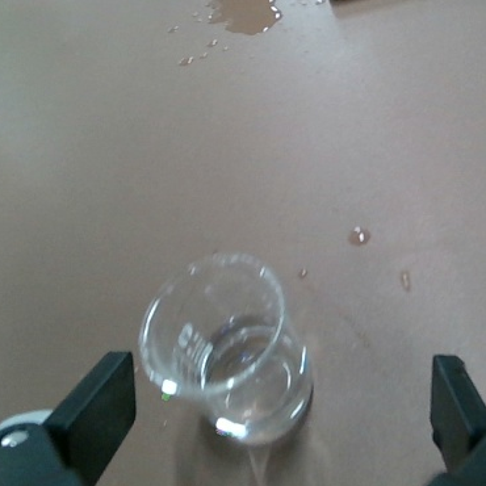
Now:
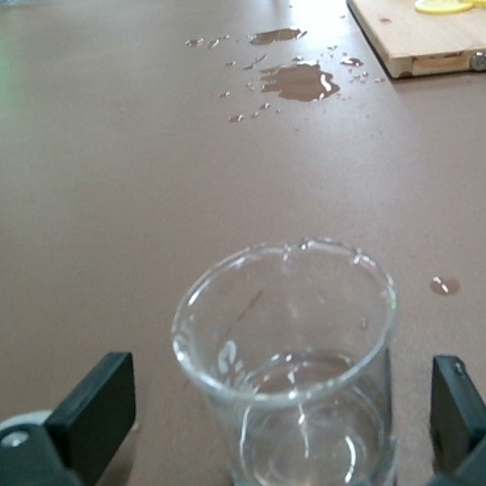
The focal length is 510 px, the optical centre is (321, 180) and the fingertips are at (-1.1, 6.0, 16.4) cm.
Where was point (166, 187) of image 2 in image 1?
[130, 149]
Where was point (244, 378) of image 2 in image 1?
[201, 347]
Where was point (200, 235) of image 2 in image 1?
[164, 202]
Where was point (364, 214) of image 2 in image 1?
[300, 169]
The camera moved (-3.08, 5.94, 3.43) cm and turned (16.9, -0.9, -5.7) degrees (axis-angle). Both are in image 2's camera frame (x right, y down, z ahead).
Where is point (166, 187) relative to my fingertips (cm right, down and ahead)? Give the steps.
Same point in image 1: (130, 149)
Lens distortion: small
With the camera's turn undone = (130, 149) rotated by (-16.9, 0.9, 5.7) degrees = (132, 282)
Shift in y = 282 − 187 = 95 px
Pixels from centre = 282 − 180 = 102 px
Depth = (focal length × move down − pixels from centre × move ahead) ÷ shift = (510 × 5.94 − 102 × 3.43) ÷ 95 = (3029.4 − 349.86) ÷ 95 = 2679.54 ÷ 95 = 28.2 cm
Right of the camera = (x − centre x) × depth ÷ focal length = (166 − 321) × 28.2 ÷ 510 = -8.6 cm
Down from the camera = (y − centre y) × depth ÷ focal length = (187 − 180) × 28.2 ÷ 510 = 0.4 cm
From the fingertips = (right, down, depth) − fingertips = (-8.6, 0.4, 28.2) − (-1.1, 6.0, 16.4) = (-7.5, -5.6, 11.8) cm
Would the fingertips close on that exact spot? no
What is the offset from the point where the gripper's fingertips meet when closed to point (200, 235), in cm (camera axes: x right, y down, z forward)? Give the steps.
Same point in image 1: (164, 202)
Lens distortion: small
With the camera's turn undone = (164, 202) rotated by (-16.9, 0.9, 5.7) degrees = (155, 342)
Shift in y = 342 − 235 = 107 px
Pixels from centre = 342 − 180 = 162 px
Depth = (focal length × move down − pixels from centre × move ahead) ÷ shift = (510 × 5.94 − 162 × 3.43) ÷ 107 = (3029.4 − 555.66) ÷ 107 = 2473.74 ÷ 107 = 23.1 cm
Right of the camera = (x − centre x) × depth ÷ focal length = (200 − 321) × 23.1 ÷ 510 = -5.5 cm
Down from the camera = (y − centre y) × depth ÷ focal length = (235 − 180) × 23.1 ÷ 510 = 2.5 cm
From the fingertips = (right, down, depth) − fingertips = (-5.5, 2.5, 23.1) − (-1.1, 6.0, 16.4) = (-4.4, -3.5, 6.7) cm
Would the fingertips close on that exact spot? no
